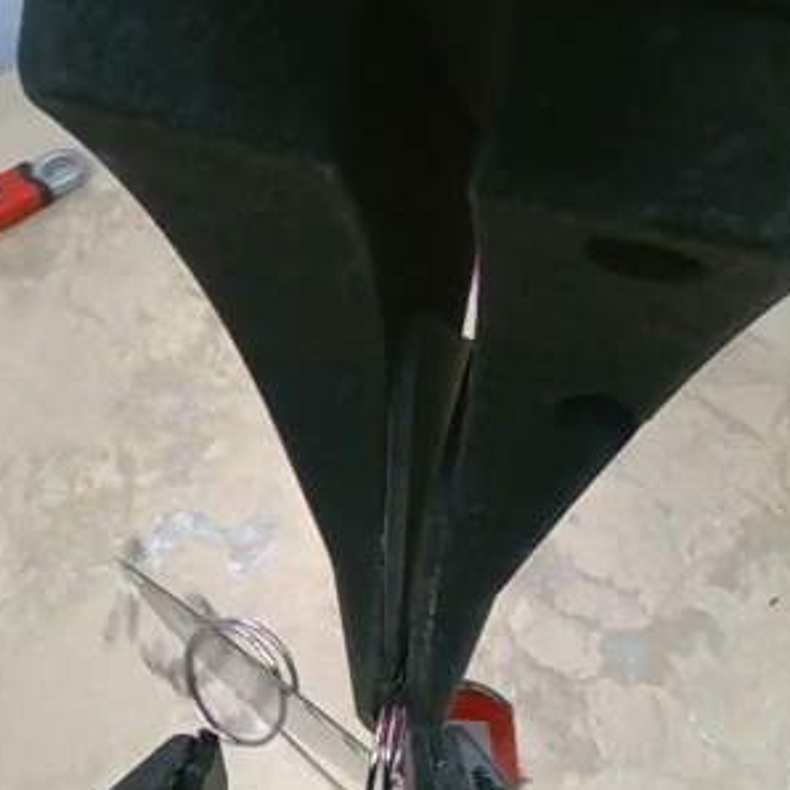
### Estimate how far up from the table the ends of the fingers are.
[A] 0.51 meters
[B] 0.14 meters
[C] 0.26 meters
[C]

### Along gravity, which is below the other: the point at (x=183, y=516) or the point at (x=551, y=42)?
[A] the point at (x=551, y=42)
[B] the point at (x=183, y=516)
[B]

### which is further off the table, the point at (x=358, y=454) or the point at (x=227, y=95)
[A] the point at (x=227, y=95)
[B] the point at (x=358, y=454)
[A]

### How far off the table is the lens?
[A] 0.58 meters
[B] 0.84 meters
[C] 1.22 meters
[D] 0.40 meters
[D]

